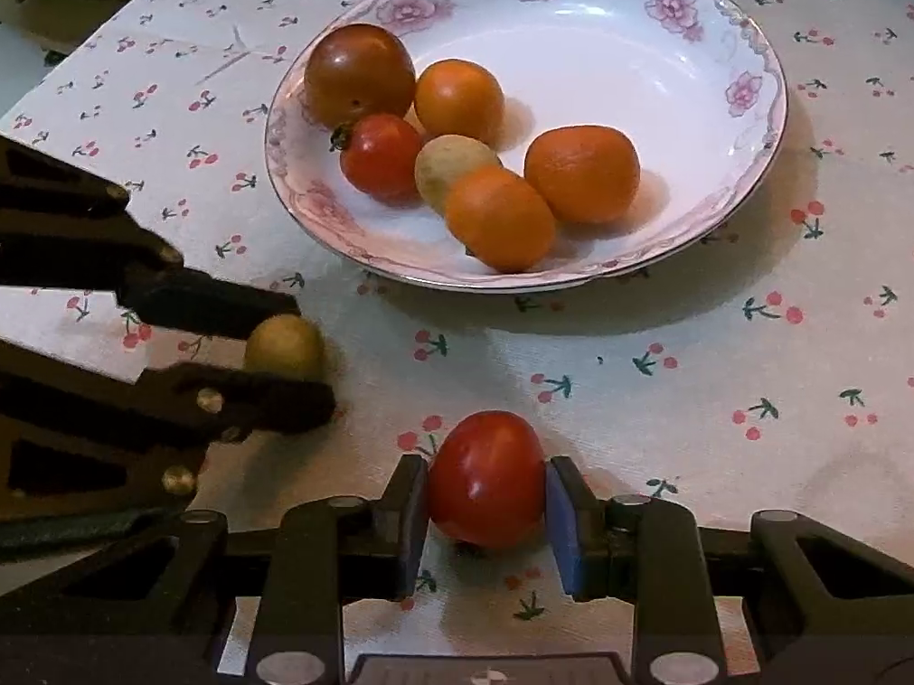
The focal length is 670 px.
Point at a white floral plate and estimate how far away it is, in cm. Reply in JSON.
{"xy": [668, 53], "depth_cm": 25.1}
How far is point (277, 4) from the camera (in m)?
0.337
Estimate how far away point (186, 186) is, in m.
0.262
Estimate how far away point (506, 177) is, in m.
0.184
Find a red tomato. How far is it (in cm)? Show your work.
Location: (485, 478)
Edge pixels: (486, 411), (486, 549)
Size in the image = 549 - 411 = 138 px
Physical size ~ 3.1 cm
Distance = focal length * physical size / size in the image = 670 * 3.1 / 138 = 15.1 cm
